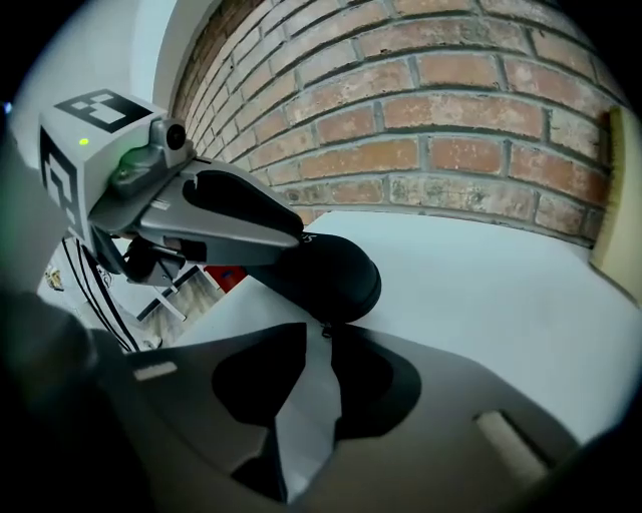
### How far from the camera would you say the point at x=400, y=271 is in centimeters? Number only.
14.9

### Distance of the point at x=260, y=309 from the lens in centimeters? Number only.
15.0

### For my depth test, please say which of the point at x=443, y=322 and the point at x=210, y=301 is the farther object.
point at x=210, y=301

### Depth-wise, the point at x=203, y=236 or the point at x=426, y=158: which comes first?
point at x=203, y=236

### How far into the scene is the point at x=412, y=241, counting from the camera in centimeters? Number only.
17.9

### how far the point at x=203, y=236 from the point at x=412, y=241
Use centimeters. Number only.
21.2

